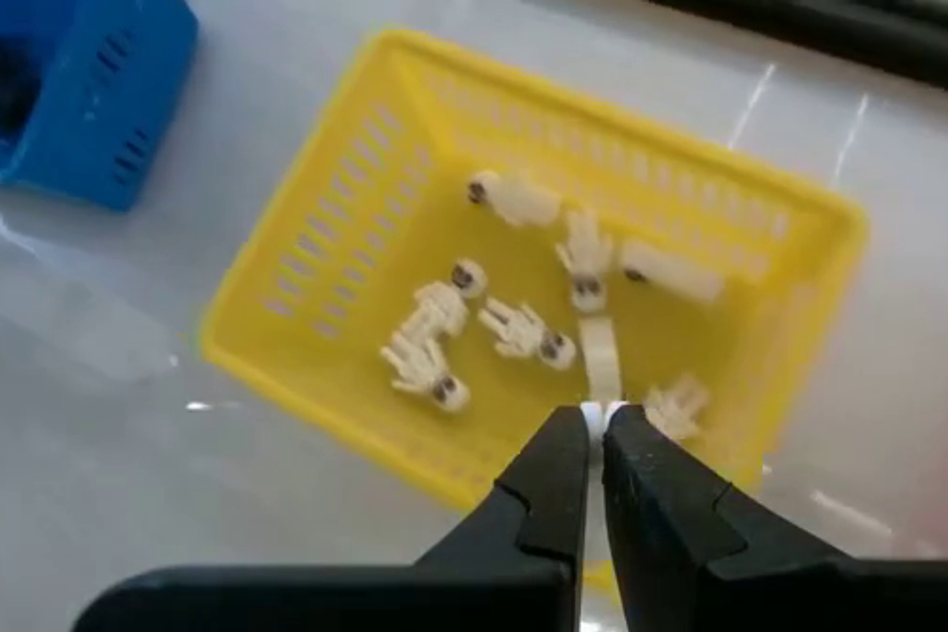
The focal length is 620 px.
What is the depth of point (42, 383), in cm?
24.5
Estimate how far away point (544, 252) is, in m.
0.218
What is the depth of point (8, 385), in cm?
24.7
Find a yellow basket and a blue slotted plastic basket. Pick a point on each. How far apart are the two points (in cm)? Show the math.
Yellow basket: at (439, 114), depth ≈ 20.9 cm
Blue slotted plastic basket: at (110, 46), depth ≈ 22.0 cm
Offset in the image plane ≈ 12.5 cm
Depth offset = 22.0 - 20.9 = 1.1 cm
Distance = √(offset in the image plane² + depth offset²) = √(12.5² + 1.1²) = 12.5 cm
